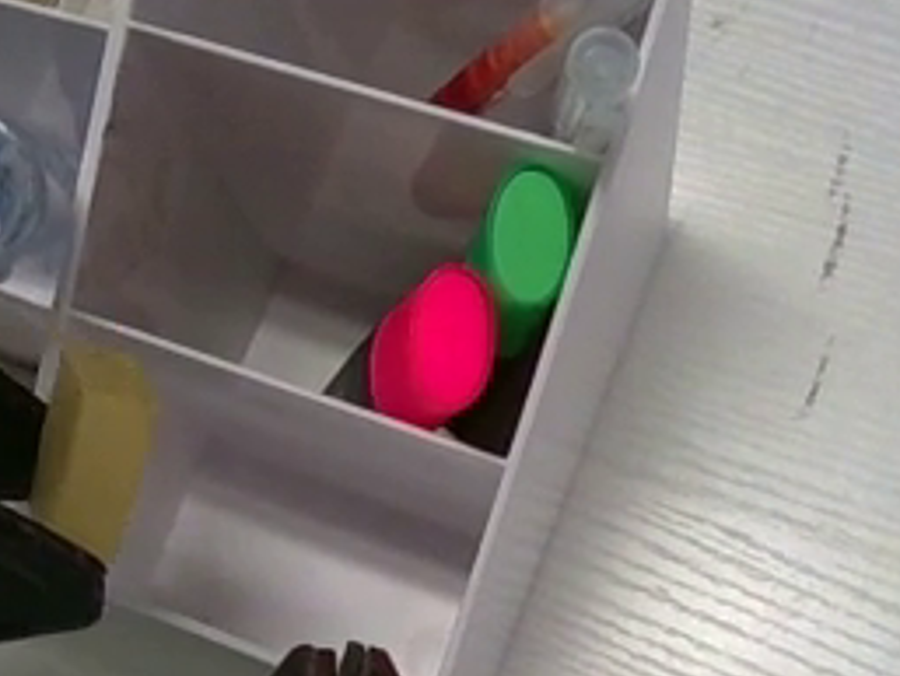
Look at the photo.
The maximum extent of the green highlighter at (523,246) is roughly 3 centimetres.
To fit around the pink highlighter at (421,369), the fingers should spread 3 centimetres.
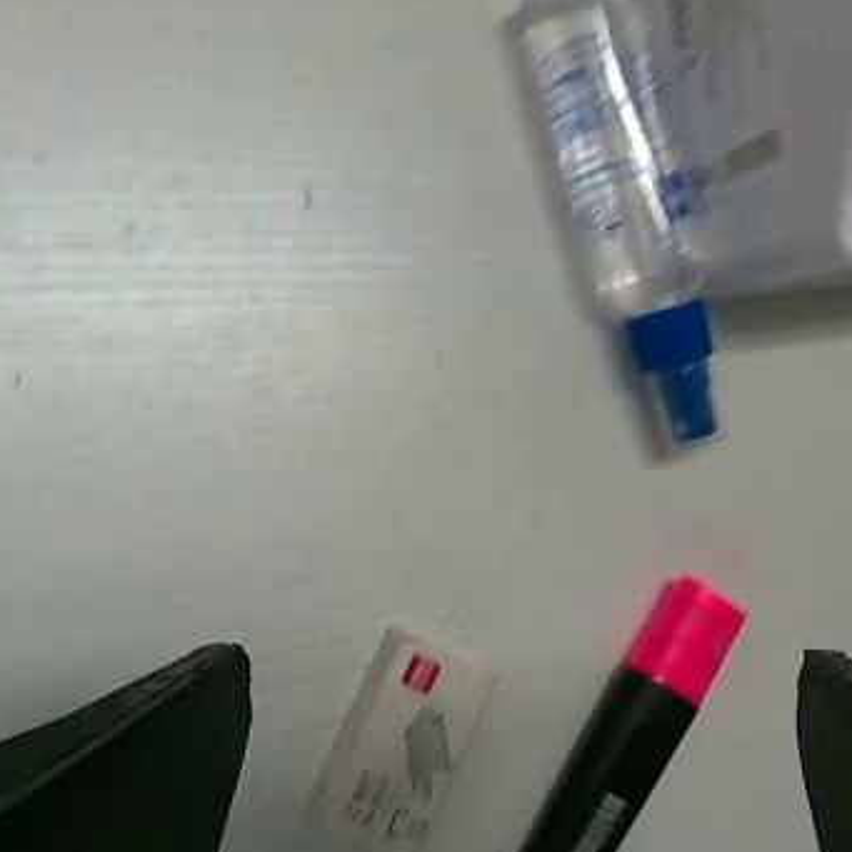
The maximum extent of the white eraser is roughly 5 centimetres.
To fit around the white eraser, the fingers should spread 3 centimetres.
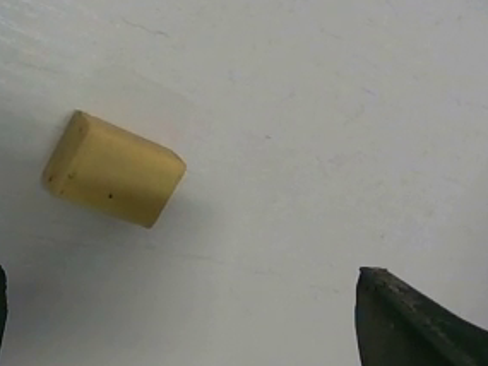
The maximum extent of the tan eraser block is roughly 3 centimetres.
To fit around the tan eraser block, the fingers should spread 2 centimetres.
